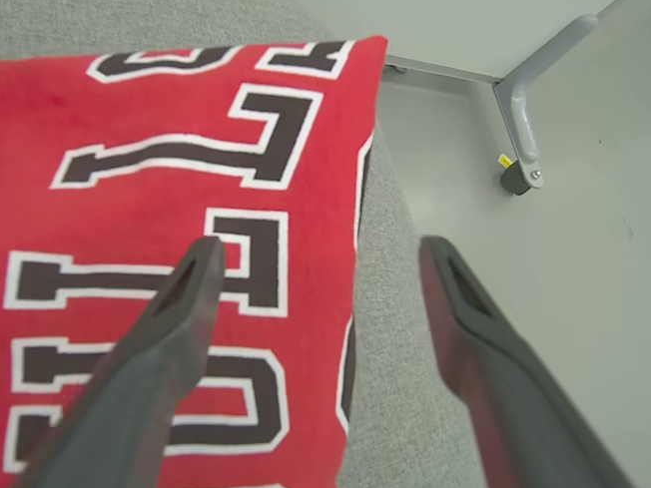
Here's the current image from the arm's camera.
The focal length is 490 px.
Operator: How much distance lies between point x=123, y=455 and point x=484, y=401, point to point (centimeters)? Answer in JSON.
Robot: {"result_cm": 5.1}
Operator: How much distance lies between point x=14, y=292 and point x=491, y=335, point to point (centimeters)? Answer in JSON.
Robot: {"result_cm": 9.7}
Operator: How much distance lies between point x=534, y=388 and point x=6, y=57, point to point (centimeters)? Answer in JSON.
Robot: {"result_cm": 18.7}
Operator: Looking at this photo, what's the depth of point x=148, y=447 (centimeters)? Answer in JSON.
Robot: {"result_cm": 7.0}
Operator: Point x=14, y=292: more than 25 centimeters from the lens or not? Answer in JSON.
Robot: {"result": false}
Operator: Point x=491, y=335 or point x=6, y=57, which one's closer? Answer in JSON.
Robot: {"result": "point x=491, y=335"}
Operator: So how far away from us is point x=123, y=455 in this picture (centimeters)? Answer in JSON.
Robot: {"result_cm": 6.4}
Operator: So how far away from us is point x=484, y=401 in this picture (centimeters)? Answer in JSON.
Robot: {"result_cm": 7.7}
